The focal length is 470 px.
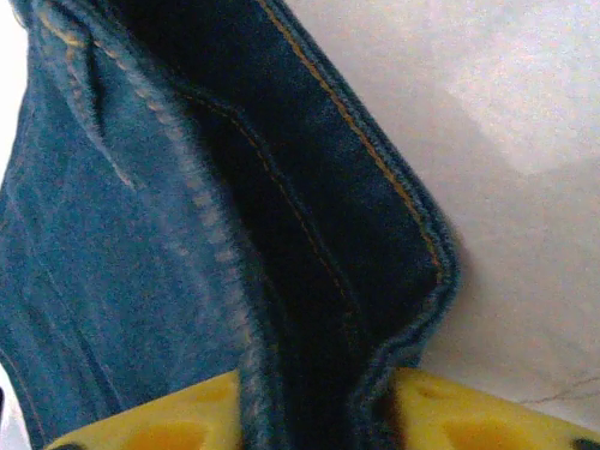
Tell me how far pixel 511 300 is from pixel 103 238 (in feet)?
0.481

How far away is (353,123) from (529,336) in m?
0.054

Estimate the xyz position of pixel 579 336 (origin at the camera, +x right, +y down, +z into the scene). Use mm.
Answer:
(49, 20, 81)

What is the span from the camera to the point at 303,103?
10.4cm

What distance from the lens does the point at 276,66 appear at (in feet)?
0.348

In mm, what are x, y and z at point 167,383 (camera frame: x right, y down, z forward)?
(-47, 57, 171)

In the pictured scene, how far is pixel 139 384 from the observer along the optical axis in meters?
0.189

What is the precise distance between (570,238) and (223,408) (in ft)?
0.207

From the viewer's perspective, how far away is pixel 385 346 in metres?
0.092

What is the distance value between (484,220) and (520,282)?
1.3cm

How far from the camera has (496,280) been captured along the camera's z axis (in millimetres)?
89

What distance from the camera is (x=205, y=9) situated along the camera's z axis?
0.375 feet

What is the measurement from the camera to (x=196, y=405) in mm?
76

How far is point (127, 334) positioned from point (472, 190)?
0.481ft

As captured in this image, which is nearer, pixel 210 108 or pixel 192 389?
pixel 192 389

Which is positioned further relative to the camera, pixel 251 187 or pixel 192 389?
pixel 251 187

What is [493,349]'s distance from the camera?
0.308 ft

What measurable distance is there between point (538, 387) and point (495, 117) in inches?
2.05

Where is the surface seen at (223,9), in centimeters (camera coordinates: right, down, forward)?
(-1.8, -5.2, 11.2)

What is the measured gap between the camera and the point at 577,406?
0.278 feet

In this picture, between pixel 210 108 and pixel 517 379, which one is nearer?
pixel 517 379
